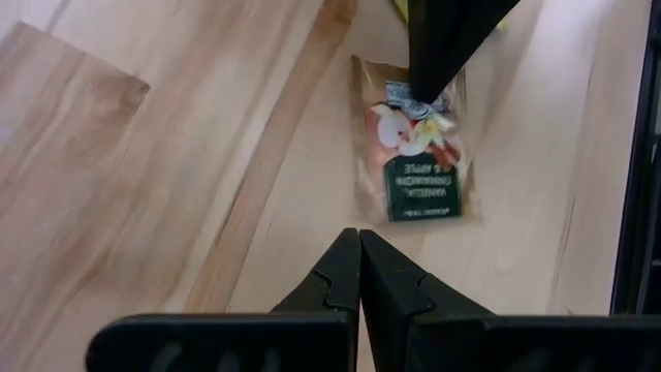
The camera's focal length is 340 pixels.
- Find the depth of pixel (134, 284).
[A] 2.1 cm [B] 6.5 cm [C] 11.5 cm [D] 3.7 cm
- C
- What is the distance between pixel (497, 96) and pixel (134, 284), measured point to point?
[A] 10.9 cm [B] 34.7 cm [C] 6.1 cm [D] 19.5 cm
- D
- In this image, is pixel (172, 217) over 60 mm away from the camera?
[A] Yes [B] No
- A
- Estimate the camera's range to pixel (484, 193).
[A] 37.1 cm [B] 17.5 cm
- B
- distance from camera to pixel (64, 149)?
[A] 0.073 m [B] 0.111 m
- B
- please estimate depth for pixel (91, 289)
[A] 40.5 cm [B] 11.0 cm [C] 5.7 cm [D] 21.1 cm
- B
